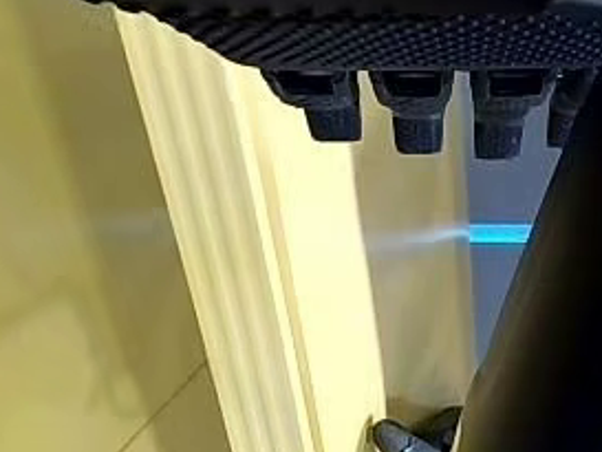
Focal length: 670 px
**Question:** For this image, determine the depth of point (232, 349). Use cm. Number only.
**Answer:** 39.5

**Question:** For this image, determine the depth of point (289, 201). Use cm. Number only.
**Answer:** 36.3

**Question:** For this image, determine the depth of point (312, 450). Use cm. Number only.
**Answer:** 42.0

**Question:** For this image, determine the depth of point (585, 133). Use cm. Number only.
**Answer:** 6.4

**Question:** For this image, determine the depth of point (270, 34). Use cm. Number only.
**Answer:** 8.4

**Question:** For this image, determine the depth of point (528, 373). Use cm. Number only.
**Answer:** 7.3

